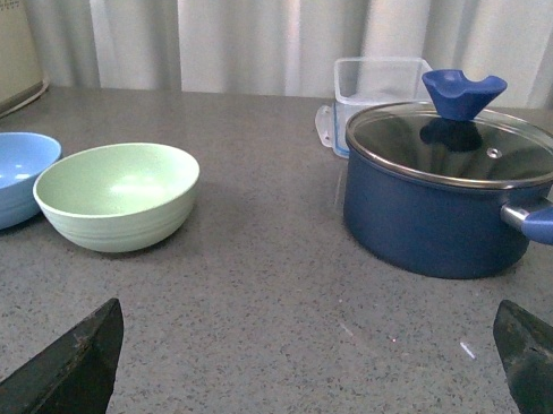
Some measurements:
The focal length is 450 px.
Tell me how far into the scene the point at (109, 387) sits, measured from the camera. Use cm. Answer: Approximately 9.1cm
